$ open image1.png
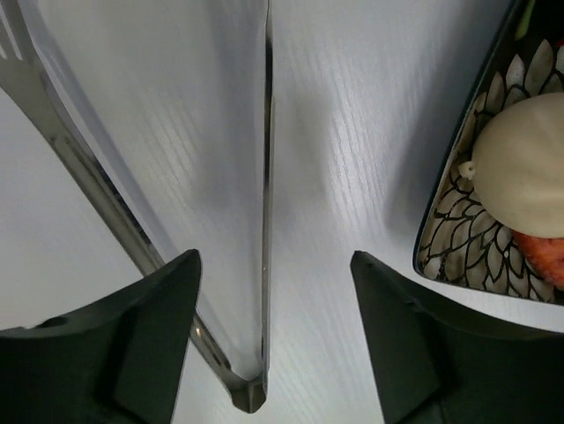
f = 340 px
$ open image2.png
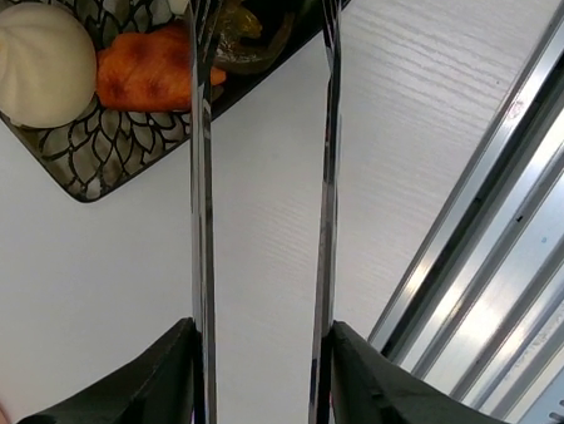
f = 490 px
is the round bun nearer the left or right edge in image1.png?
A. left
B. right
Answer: B
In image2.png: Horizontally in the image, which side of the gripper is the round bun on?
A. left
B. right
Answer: A
